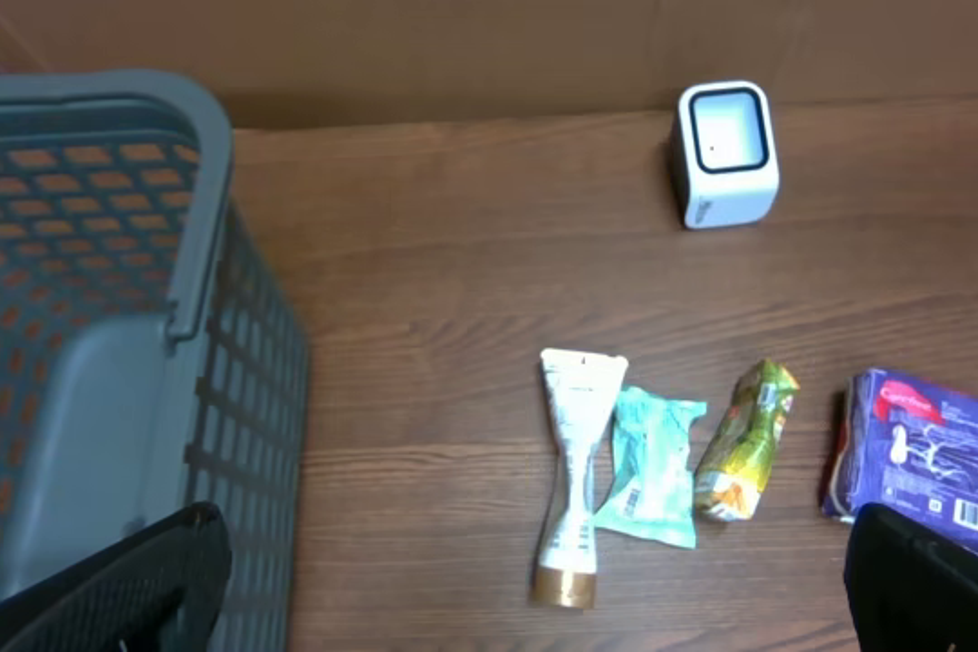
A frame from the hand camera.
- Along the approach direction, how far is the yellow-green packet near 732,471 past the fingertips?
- 0.295 m
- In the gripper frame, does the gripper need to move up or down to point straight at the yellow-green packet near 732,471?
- down
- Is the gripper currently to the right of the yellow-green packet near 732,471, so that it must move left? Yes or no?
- no
